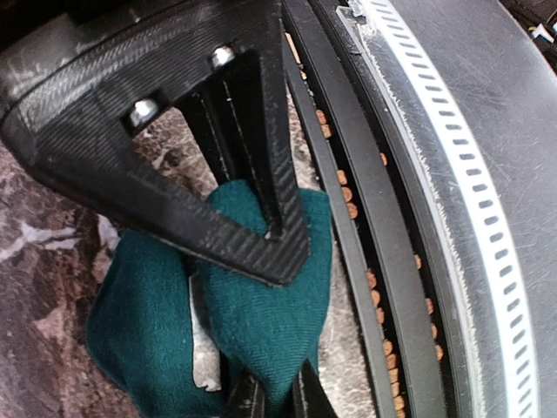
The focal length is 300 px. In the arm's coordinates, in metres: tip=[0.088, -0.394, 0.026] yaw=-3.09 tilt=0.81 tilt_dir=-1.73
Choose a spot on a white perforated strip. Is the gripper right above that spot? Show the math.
White perforated strip: at (492, 231)
Spot straight below the gripper: (277, 365)
Error right in the picture ≈ 0.138 m
Error up in the picture ≈ 0.054 m
Picture right, in the arm's axes = (cos(yaw), sin(yaw)) = (cos(-3.09), sin(-3.09)) = (-0.999, -0.052)
Picture up, in the arm's axes = (-sin(yaw), cos(yaw)) = (0.052, -0.999)
Move = error right × picture right + error up × picture up = 0.138 × (-0.999, -0.052) + 0.054 × (0.052, -0.999) = (-0.135, -0.061) m
Target = tip + move = (0.088, -0.394) + (-0.135, -0.061) = (-0.047, -0.455) m
Distance to move = √((-0.135)² + (-0.061)²) = 0.148 m
Lined up (within 0.02 m)? 0.148 ≥ 0.02, so no
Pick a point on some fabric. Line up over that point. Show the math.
Fabric: at (265, 328)
Spot straight below the gripper: (277, 365)
Error right in the picture ≈ -0.007 m
Error up in the picture ≈ 0.013 m
Picture right, in the arm's axes = (cos(yaw), sin(yaw)) = (cos(-3.09), sin(-3.09)) = (-0.999, -0.052)
Picture up, in the arm's axes = (-sin(yaw), cos(yaw)) = (0.052, -0.999)
Move = error right × picture right + error up × picture up = -0.007 × (-0.999, -0.052) + 0.013 × (0.052, -0.999) = (0.008, -0.013) m
Target = tip + move = (0.088, -0.394) + (0.008, -0.013) = (0.096, -0.407) m
Distance to move = √(0.008² + (-0.013)²) = 0.015 m
Lined up before moving (within 0.02 m)? 0.015 < 0.02, so yes
